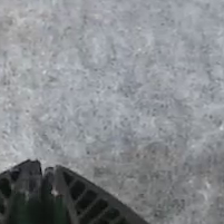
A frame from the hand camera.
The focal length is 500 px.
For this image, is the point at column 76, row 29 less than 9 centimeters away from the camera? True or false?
False
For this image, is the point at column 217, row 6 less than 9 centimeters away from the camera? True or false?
False
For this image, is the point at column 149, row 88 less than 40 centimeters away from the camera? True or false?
True
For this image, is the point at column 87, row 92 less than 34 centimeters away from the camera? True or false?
True
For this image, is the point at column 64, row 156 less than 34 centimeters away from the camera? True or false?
True
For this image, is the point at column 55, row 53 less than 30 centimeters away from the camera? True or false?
True
